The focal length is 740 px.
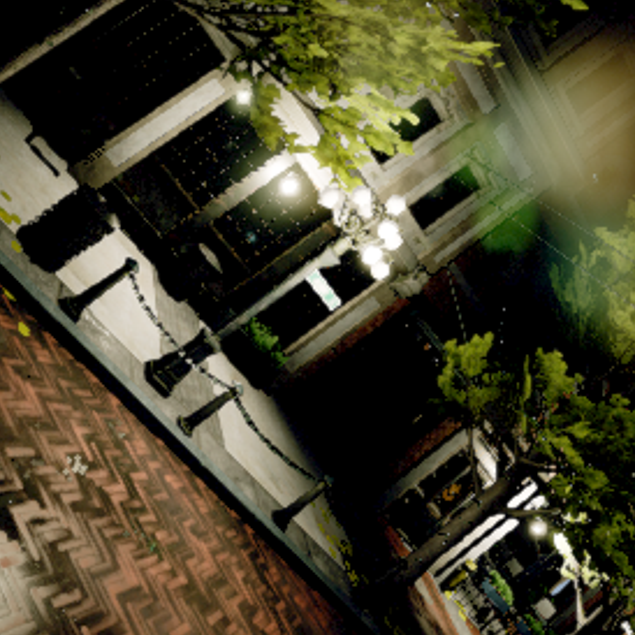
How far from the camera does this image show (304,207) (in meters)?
13.0

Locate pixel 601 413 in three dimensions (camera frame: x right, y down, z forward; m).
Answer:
(4.19, 1.33, 10.97)

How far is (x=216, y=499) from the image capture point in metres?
9.42

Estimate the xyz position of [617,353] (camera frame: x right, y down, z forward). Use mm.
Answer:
(4536, 488, 11058)

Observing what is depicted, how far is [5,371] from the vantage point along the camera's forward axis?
6.78 metres

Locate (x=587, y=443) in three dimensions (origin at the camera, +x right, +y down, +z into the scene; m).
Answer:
(3.78, 1.67, 10.50)

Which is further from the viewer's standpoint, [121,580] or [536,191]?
[536,191]

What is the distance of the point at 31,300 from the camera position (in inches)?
307

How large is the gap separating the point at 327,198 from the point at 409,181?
4.72 m

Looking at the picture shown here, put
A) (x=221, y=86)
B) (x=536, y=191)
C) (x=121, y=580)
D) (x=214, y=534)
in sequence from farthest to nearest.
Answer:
(x=536, y=191) → (x=221, y=86) → (x=214, y=534) → (x=121, y=580)

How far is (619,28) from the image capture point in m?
12.6

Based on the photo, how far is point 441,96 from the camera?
1252cm

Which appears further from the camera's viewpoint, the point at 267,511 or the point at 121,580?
the point at 267,511

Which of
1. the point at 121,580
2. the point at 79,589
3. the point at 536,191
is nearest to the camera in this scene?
the point at 79,589

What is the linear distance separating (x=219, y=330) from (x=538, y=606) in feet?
112

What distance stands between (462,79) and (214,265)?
532 cm

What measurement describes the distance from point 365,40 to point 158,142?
5.54 metres

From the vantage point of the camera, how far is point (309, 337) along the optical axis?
14083 millimetres

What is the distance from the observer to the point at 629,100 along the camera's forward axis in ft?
44.3

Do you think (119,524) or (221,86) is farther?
(221,86)

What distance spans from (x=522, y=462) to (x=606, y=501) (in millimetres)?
1400

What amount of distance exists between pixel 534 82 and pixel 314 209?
457 centimetres

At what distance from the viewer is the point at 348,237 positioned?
9.02m
